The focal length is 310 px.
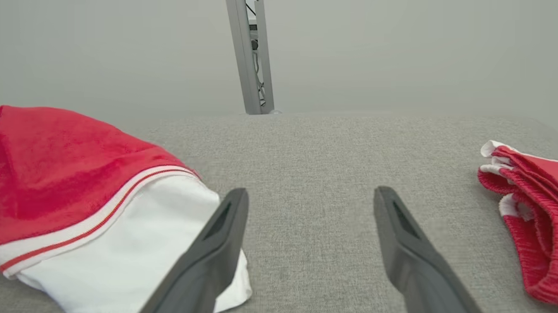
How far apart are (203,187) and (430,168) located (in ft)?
0.665

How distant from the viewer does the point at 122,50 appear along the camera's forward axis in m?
0.672

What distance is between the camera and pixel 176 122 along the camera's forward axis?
0.420 metres

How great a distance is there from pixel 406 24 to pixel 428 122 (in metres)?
0.336

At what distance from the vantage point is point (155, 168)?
0.767 ft

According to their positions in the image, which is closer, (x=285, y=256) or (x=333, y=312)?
(x=333, y=312)

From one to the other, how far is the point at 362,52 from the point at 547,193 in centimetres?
53.2

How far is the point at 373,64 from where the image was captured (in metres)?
0.661

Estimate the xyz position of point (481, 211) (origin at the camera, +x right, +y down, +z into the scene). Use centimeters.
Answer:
(15.9, 4.3, 22.9)

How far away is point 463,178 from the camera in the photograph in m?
0.265

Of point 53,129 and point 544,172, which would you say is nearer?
point 544,172

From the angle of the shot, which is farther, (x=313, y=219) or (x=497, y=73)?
(x=497, y=73)

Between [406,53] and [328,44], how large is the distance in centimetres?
16.7

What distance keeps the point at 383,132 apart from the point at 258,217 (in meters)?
0.191

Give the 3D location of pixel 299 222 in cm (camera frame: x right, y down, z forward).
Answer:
(1.5, 4.9, 23.1)

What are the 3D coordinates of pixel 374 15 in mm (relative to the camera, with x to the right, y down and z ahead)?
(189, -281, 613)

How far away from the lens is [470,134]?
1.112ft

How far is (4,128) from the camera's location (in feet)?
0.809

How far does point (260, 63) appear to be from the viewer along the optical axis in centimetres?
68.2

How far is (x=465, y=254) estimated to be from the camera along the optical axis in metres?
0.197

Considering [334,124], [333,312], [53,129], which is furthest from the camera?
[334,124]

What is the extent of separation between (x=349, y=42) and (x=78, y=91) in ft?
1.961

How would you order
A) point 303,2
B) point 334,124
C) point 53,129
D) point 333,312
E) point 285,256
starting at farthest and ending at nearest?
1. point 303,2
2. point 334,124
3. point 53,129
4. point 285,256
5. point 333,312
